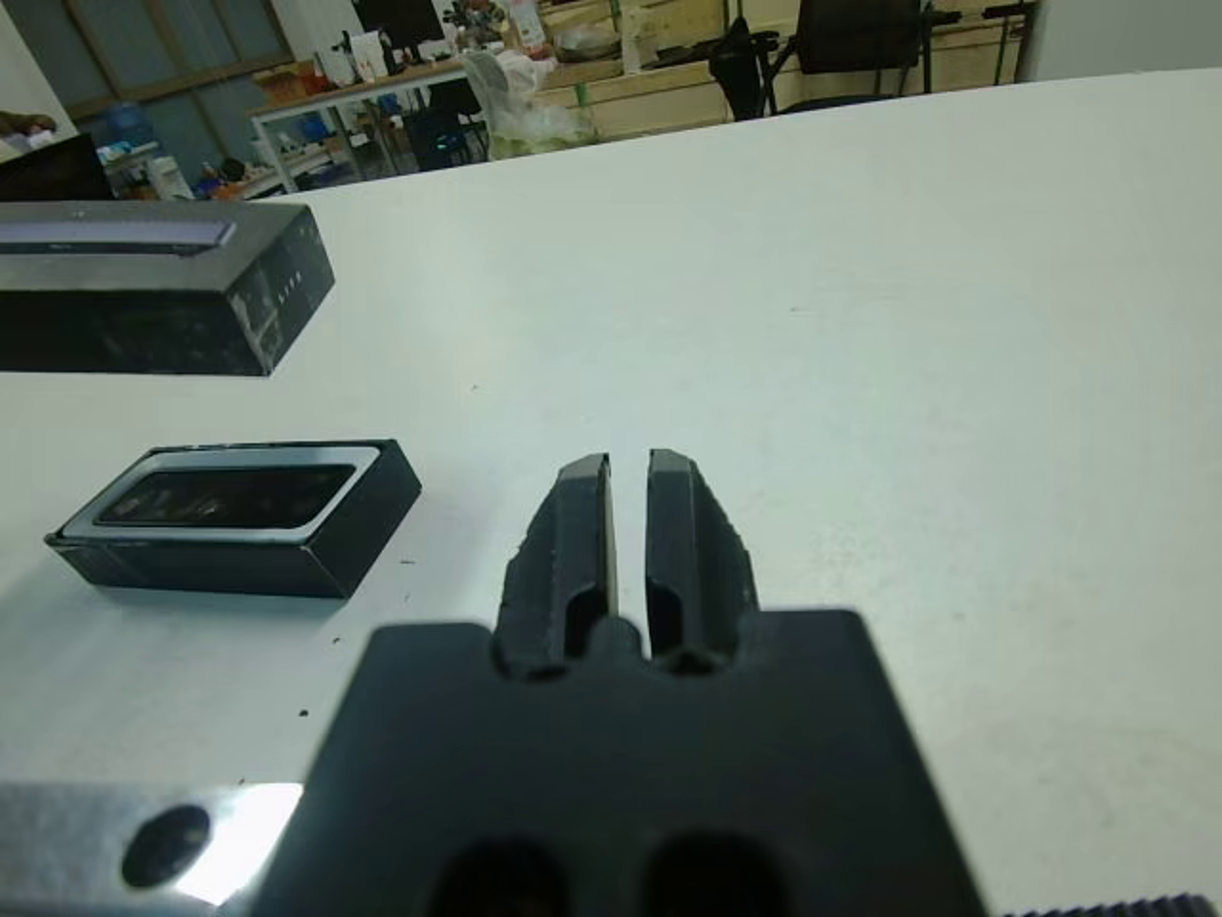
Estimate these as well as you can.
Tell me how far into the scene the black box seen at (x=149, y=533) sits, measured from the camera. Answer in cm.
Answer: 17 cm.
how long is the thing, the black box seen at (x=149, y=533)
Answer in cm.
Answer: 11 cm.
